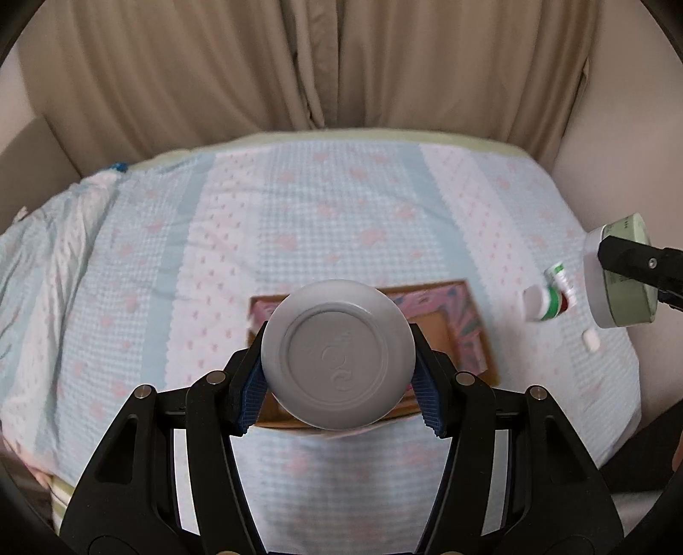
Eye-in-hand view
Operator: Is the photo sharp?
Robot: No, it looks a little soft and blurry.
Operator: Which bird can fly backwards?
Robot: A hummingbird
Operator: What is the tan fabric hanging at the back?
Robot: It is a curtain.
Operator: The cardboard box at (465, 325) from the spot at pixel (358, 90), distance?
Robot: ~74.0 cm
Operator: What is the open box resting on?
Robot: The open box is on a bed covered with a patterned sheet.
